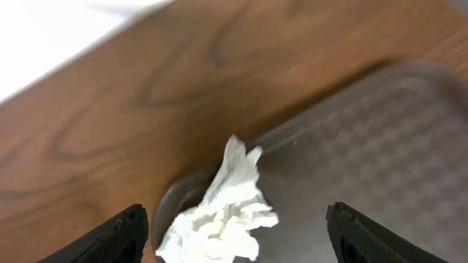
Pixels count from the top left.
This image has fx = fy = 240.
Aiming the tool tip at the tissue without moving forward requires 0.022 meters to the left and 0.086 meters down.
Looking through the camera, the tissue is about 0.188 meters away.
